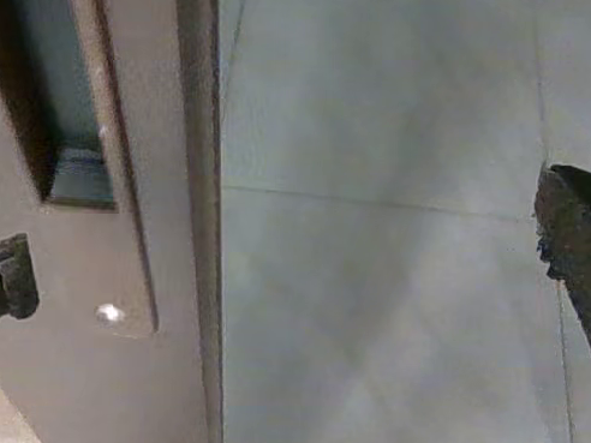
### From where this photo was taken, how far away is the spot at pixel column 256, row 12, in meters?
about 1.547 meters

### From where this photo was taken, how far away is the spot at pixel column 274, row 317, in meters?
about 1.240 meters

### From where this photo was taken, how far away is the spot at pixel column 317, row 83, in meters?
about 1.471 meters

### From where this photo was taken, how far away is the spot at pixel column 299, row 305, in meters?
about 1.254 meters

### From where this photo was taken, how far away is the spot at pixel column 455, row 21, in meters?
about 1.562 meters

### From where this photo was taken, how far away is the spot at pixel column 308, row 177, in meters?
about 1.373 meters

